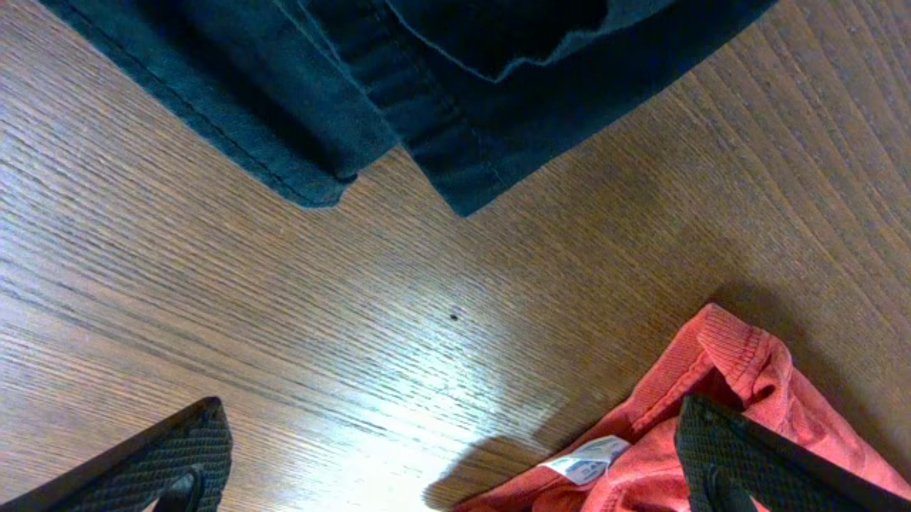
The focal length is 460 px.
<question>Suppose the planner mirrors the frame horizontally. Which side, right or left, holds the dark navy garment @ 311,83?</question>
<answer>right</answer>
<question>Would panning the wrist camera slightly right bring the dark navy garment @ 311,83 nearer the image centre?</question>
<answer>no</answer>
